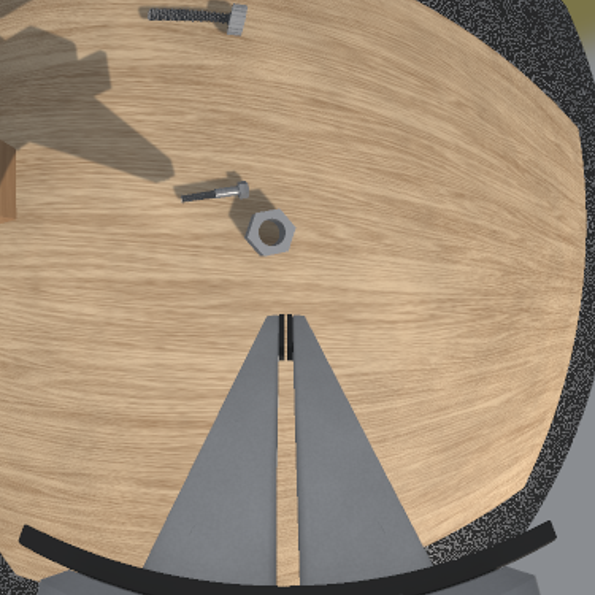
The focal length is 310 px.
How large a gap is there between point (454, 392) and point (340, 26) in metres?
0.346

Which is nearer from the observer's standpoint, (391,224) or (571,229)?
(391,224)

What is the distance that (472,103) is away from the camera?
0.231 metres

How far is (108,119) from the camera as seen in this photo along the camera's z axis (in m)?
0.145

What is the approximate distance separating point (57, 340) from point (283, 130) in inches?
7.90

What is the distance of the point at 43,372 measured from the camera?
0.505 feet

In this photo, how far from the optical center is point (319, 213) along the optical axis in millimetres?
198

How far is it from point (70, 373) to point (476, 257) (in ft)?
1.110

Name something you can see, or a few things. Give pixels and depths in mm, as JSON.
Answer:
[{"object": "nut", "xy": [283, 232], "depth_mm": 184}, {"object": "bolt", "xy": [219, 192], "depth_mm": 169}]

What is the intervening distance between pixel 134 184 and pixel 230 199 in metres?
0.061

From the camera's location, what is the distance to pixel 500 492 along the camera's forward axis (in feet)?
1.219

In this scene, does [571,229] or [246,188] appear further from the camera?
[571,229]

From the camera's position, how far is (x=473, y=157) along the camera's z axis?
0.238m

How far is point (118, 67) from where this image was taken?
13.8 centimetres

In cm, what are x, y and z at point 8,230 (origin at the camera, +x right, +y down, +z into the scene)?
(-18.4, -3.9, 13.3)

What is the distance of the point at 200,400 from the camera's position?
0.630 feet

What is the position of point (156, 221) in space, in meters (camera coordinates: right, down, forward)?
(-0.084, -0.044, 0.167)

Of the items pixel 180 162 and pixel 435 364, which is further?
pixel 435 364
